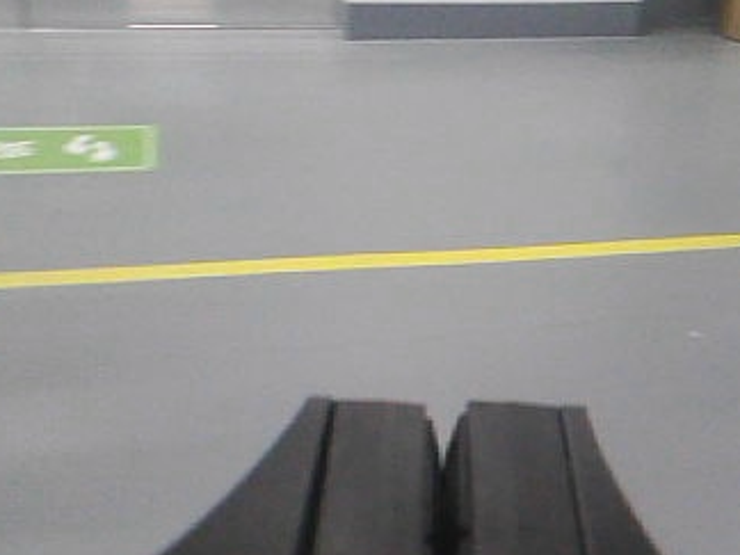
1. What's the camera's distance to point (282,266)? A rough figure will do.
207 cm
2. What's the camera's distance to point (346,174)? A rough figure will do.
246 cm
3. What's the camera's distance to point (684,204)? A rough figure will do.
239 cm
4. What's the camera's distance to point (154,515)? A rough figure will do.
145 cm
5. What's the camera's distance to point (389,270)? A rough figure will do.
206 cm
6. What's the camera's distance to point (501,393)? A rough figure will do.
172 cm
